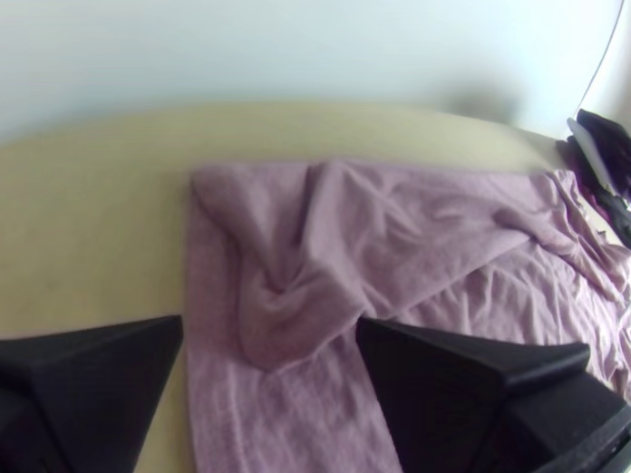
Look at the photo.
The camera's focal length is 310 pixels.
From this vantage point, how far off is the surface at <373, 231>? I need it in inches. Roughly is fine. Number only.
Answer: 9
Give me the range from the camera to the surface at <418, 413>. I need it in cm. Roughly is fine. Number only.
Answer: 7
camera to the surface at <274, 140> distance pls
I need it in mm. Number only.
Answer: 276
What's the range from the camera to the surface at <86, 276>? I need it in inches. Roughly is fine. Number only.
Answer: 6
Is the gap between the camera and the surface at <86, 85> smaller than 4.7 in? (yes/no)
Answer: No
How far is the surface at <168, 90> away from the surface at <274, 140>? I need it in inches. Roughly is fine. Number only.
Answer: 8
